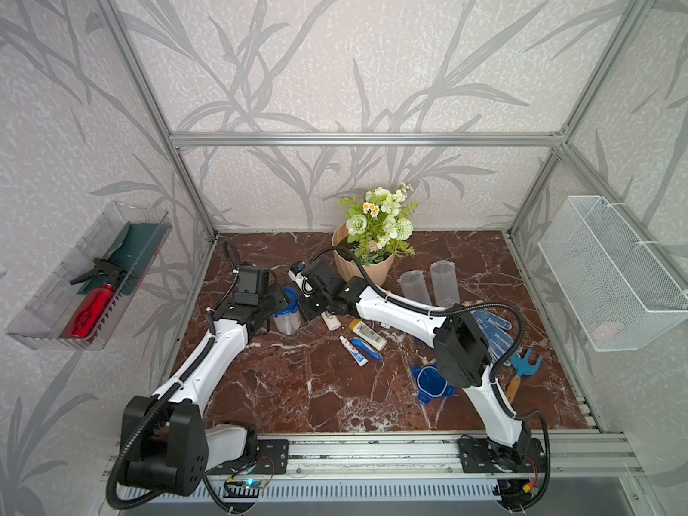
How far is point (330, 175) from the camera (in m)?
1.091
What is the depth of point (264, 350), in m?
0.927
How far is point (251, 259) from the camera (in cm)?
114.5
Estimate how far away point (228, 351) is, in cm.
53.8
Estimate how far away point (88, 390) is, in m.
0.700
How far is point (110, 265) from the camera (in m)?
0.675
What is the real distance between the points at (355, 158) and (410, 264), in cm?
41.3
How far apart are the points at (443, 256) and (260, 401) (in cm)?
77.0
